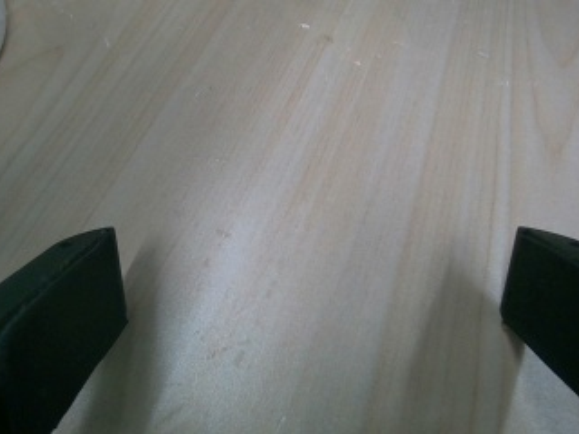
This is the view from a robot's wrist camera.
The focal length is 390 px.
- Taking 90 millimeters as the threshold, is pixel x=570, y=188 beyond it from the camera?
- Yes.
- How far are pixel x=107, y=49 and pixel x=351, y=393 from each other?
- Approx. 134 millimeters.
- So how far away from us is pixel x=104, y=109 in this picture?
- Approx. 123 millimeters.
